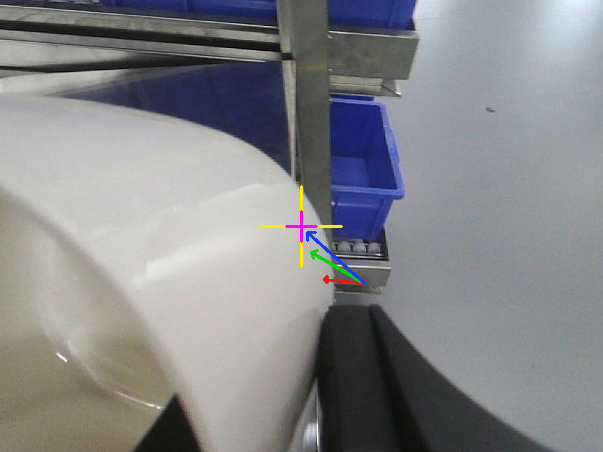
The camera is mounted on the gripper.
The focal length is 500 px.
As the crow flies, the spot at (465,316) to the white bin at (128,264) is 1.3 m.
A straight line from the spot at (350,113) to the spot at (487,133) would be 0.6 m long.
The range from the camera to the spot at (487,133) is 1.7 m.
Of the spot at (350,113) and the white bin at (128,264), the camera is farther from the spot at (350,113).
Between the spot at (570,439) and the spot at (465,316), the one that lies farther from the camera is the spot at (465,316).
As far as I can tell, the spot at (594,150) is 1.6 m from the camera.
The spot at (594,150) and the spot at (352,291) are 1.0 m apart.
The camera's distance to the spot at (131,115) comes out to 0.1 m.
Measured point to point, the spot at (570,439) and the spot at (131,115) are 1.2 m apart.
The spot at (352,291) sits 1.3 m from the camera.
